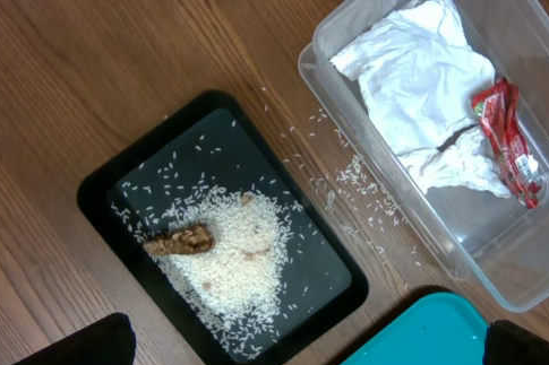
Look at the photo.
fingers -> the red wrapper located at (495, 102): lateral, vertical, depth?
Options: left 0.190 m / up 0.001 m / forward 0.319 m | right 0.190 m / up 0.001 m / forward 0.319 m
right 0.190 m / up 0.001 m / forward 0.319 m

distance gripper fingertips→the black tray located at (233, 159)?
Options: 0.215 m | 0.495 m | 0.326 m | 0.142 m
0.326 m

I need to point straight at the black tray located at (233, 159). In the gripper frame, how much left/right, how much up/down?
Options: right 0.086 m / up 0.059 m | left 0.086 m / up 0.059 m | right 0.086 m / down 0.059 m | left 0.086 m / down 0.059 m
left 0.086 m / down 0.059 m

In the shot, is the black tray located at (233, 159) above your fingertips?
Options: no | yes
yes

